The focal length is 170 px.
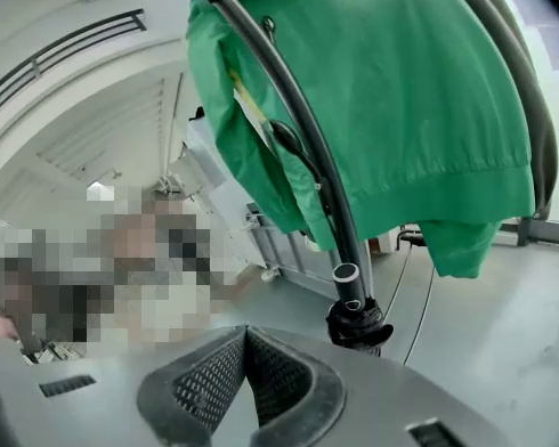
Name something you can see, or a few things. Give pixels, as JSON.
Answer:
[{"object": "umbrella", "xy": [357, 324]}]

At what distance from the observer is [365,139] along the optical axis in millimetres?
246

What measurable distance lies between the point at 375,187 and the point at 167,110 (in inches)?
127.75

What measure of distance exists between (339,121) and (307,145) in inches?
4.72

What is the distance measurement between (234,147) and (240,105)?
0.087 meters

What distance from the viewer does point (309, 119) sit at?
0.172 meters

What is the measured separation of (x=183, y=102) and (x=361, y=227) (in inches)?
115.12

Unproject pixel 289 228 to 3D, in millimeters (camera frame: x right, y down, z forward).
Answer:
(29, 15, 514)

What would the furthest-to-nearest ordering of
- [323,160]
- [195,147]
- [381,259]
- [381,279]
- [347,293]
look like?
[195,147], [381,259], [381,279], [347,293], [323,160]

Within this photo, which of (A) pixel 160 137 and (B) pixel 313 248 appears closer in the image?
(B) pixel 313 248

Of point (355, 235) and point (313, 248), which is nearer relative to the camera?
point (355, 235)

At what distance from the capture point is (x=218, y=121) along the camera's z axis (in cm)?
30.8

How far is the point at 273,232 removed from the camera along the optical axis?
4.533 ft

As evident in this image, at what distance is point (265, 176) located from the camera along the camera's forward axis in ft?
1.295

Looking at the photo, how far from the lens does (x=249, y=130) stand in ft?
1.130

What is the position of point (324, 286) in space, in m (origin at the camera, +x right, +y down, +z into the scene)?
(0.328, 0.440, 1.170)

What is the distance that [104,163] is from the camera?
6.402 feet

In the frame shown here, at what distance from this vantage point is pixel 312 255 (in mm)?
1147
